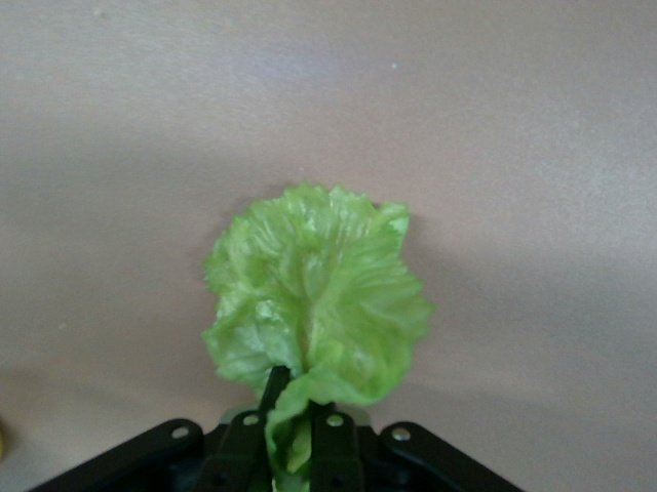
How much distance separates the camera from the lettuce leaf at column 318, row 298? Report lengths in cm. Round it. Format: JSON
Answer:
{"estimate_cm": 15}
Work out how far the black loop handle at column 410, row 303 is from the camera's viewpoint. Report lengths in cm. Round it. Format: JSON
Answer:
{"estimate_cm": null}
Give the depth of the spot at column 471, row 306 relative to the camera. Report lengths in cm. Round it. Format: JSON
Answer:
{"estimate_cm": 16}
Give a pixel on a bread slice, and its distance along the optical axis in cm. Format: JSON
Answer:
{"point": null, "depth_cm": null}
